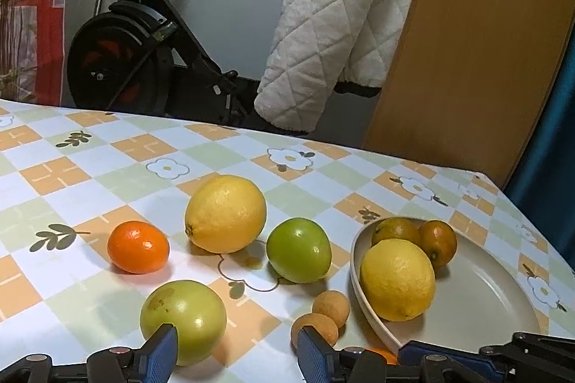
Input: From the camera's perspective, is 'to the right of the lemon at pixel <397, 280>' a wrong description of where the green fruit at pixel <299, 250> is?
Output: yes
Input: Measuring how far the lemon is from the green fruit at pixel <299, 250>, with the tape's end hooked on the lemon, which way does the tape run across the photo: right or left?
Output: left
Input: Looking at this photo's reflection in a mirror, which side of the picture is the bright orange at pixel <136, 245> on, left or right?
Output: right
